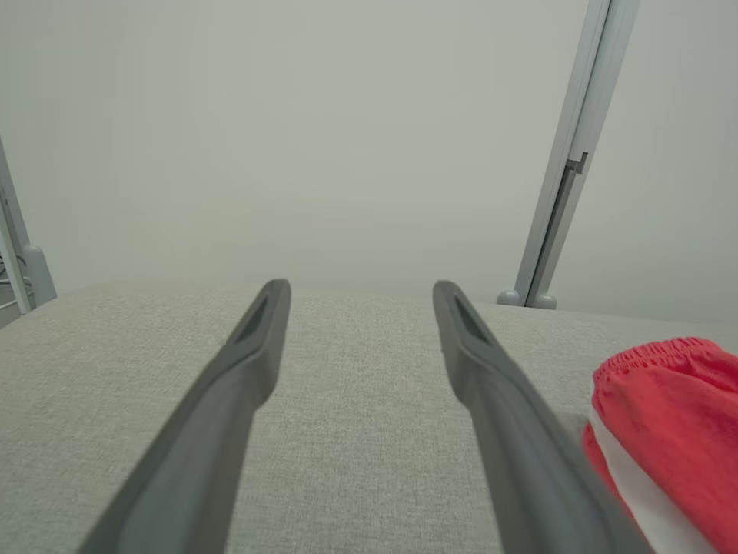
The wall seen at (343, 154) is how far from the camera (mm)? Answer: Approximately 643 millimetres
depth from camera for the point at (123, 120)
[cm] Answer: Approximately 65.1 centimetres
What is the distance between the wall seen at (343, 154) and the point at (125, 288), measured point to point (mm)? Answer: Approximately 384 millimetres
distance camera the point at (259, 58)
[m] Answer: Approximately 0.585 metres
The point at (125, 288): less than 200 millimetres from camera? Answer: No
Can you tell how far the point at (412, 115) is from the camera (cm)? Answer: Approximately 60.3 centimetres
